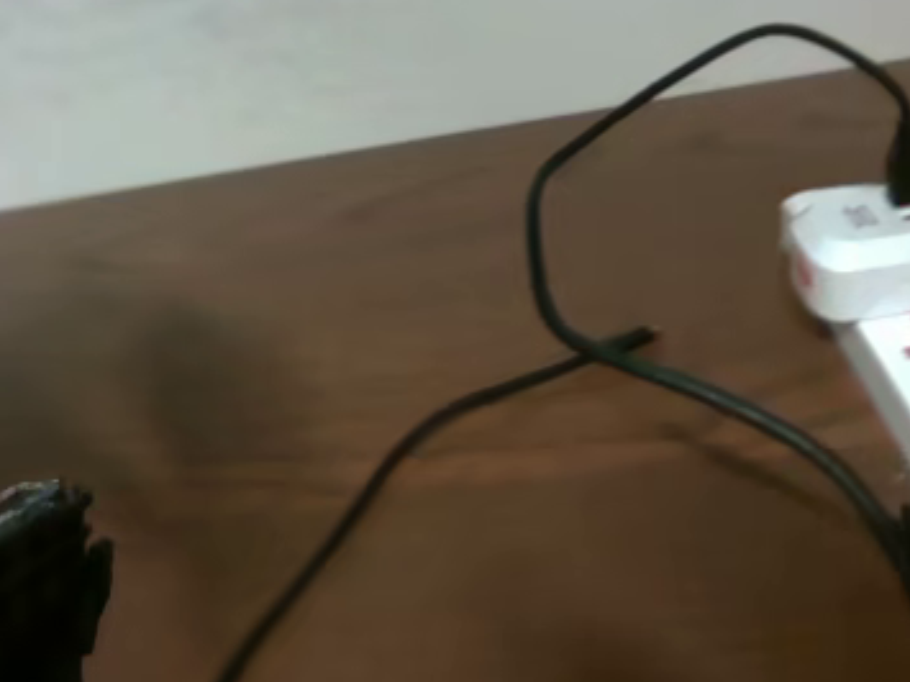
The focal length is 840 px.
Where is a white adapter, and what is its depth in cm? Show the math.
Position in the image: (885, 257)
Opposite edges: (878, 186), (895, 310)
Size in pixels = √((895 − 878)² + (310 − 186)²) = 125 px
Physical size ≈ 5.1 cm
Distance from the camera = focal length × physical size / size in pixels = 840 × 5.1 / 125 = 34.3 cm
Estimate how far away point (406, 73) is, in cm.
59.9
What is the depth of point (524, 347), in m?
0.393
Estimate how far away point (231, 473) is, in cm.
35.8
